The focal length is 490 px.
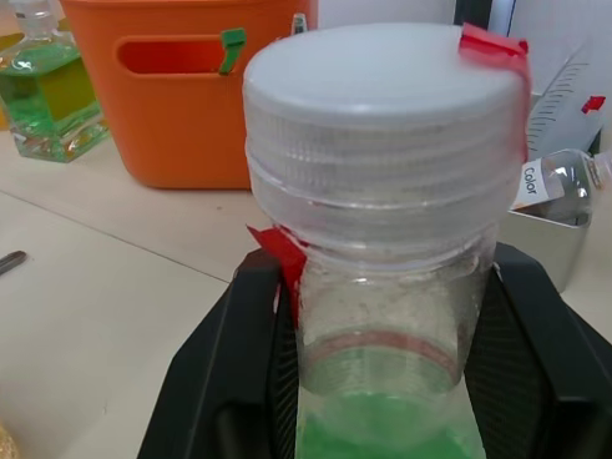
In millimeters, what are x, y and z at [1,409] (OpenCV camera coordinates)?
(-148, 88, 246)

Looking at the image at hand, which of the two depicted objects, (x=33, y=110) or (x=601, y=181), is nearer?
(x=601, y=181)

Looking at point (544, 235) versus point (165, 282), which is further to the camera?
point (165, 282)

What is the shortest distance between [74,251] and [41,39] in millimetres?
202

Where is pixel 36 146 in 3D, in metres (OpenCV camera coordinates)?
(-0.236, -0.073, 0.434)

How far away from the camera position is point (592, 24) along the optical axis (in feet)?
1.868

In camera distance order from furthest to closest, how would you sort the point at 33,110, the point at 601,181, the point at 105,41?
1. the point at 33,110
2. the point at 105,41
3. the point at 601,181

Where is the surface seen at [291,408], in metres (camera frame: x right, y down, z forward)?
(-0.002, 0.026, 0.072)

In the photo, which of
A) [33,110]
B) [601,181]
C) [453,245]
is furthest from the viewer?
[33,110]

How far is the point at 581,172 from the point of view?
0.841ft

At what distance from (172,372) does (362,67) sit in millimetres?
46

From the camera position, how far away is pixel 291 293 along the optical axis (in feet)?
0.244

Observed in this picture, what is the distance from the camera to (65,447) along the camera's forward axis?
23.1cm

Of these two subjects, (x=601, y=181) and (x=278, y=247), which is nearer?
(x=278, y=247)

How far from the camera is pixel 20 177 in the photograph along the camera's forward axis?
16.83 inches

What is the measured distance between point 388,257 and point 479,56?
0.100 feet

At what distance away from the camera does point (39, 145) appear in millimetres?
433

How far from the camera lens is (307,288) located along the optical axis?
0.072 m

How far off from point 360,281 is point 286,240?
0.012 metres

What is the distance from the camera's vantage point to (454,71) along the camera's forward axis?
6.1 cm

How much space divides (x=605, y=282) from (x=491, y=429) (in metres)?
0.277

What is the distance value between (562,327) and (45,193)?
0.424 metres

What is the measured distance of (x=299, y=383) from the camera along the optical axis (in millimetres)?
85
